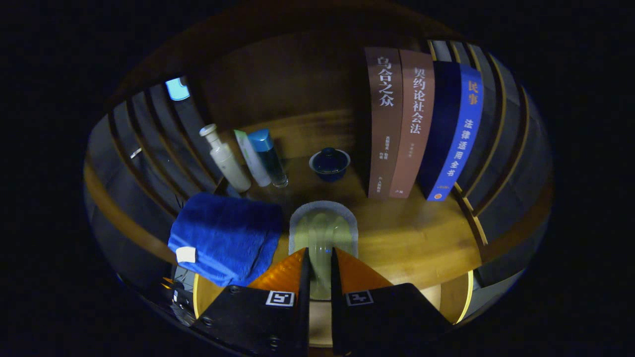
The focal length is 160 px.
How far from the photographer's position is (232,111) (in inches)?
12.12

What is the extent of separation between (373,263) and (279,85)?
0.399 metres

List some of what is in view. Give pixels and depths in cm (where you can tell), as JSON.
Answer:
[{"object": "plain brown wooden back panel", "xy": [287, 75], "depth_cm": 24.4}, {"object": "pale green sponge", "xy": [322, 233]}, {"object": "wooden bench", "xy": [421, 238], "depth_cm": 20.3}]

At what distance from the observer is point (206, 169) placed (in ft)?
1.024

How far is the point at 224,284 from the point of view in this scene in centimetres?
15.8

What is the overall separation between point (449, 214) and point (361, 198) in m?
0.171

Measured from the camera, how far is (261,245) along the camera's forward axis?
20.2cm

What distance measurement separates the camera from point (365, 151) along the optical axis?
38.0 centimetres

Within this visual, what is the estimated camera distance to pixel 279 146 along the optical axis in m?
0.387

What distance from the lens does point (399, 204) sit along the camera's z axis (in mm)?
258

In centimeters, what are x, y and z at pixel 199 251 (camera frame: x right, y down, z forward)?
(-18.8, 11.6, 17.6)

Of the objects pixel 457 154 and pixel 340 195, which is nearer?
pixel 457 154

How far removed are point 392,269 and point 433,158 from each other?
7.69 inches

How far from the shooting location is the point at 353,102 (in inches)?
11.41

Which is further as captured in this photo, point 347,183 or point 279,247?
point 347,183

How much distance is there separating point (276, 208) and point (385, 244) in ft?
0.579

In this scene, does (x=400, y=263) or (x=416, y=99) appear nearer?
(x=416, y=99)

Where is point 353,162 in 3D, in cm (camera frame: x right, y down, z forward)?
(7.3, -5.9, 35.7)
